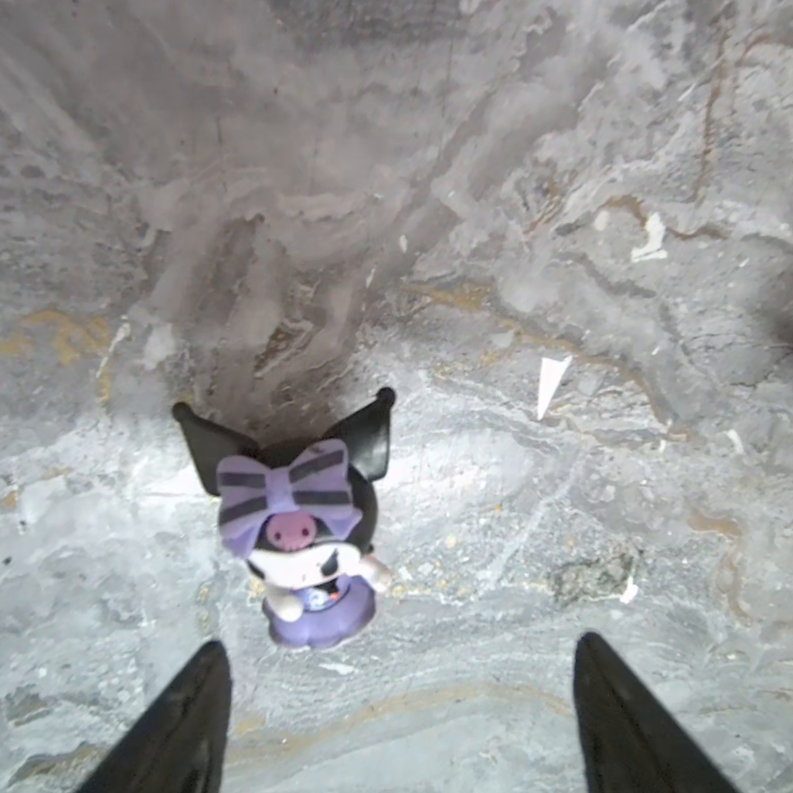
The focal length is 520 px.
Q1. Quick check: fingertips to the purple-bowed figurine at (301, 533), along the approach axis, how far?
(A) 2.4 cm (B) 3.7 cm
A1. A

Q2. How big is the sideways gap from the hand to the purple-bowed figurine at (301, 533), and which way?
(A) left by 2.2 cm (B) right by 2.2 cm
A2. A

